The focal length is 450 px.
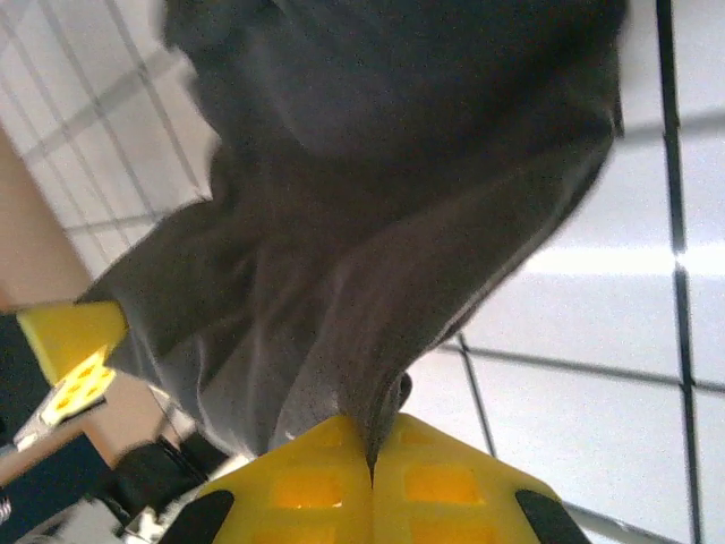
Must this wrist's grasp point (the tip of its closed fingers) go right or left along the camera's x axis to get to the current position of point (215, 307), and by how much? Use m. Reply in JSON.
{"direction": "left", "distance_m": 0.074}

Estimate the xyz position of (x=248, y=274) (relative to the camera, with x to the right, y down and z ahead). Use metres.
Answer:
(-0.059, -0.001, 0.234)

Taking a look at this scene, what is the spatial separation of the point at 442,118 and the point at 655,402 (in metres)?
0.149

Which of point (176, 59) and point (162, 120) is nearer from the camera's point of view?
point (176, 59)

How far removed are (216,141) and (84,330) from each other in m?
0.145

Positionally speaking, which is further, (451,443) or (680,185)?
(680,185)

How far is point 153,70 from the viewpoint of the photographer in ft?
0.978

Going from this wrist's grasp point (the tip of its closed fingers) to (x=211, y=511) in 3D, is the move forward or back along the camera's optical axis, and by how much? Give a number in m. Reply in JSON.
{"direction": "back", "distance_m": 0.035}

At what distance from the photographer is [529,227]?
0.489 feet

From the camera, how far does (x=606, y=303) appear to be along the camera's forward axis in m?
0.180

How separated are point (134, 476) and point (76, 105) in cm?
35.9

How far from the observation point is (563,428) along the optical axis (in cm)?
22.7

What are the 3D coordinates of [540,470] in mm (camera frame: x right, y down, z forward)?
(102, 110, 253)

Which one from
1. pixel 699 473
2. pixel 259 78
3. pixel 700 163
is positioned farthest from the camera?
pixel 259 78

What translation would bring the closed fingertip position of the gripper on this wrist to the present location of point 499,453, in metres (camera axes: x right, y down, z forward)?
(0.080, 0.072, 0.175)

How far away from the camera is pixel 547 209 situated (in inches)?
5.91

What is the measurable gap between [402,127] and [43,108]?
17.44 inches

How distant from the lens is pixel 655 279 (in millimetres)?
163

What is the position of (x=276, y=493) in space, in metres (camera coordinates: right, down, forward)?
(-0.013, 0.033, 0.067)

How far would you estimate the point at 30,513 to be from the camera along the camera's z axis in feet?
2.117

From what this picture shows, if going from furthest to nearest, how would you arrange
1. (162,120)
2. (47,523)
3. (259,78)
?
(47,523) > (162,120) > (259,78)

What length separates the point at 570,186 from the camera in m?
0.153

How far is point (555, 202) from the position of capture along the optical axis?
0.151m

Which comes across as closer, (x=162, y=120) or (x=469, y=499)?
(x=469, y=499)

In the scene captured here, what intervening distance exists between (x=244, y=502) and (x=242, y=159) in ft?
0.771

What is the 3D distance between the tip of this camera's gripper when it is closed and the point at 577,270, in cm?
12.8

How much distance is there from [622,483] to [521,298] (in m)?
0.109
